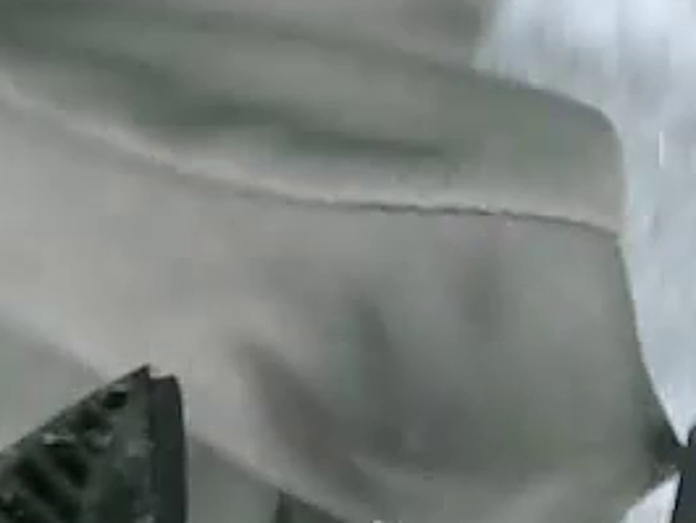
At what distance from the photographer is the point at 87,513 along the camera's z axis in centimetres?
10.5

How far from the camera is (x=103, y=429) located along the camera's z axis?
0.117 meters

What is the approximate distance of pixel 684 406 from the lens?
0.208 meters

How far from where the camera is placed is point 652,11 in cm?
17.8

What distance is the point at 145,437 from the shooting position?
0.120 meters

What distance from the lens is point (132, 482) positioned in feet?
0.380
